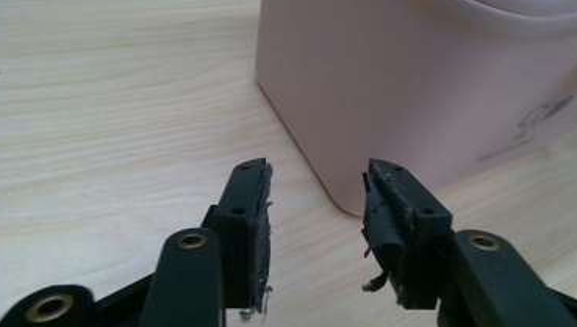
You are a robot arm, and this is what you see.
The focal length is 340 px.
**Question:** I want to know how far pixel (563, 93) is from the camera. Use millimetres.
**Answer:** 174 millimetres or so.

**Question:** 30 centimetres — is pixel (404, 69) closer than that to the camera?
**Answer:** Yes

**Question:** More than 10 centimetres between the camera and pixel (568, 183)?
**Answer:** Yes

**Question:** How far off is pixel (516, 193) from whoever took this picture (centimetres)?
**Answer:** Pixel (516, 193) sits about 23.1 centimetres away.

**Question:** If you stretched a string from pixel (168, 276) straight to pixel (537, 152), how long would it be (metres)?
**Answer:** I get 0.297 metres.

